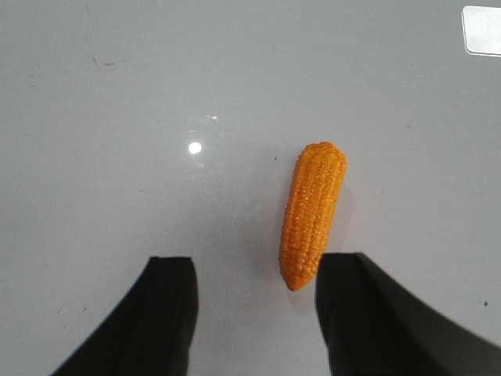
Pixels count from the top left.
- How long is the corn located at (321, 164) in reality?
- 13.5 centimeters
- Let's figure out how wide the corn located at (321, 164) is.
- 4.0 centimeters
- Tell me the distance from the camera to the corn located at (321, 164).
- 34.3 centimeters
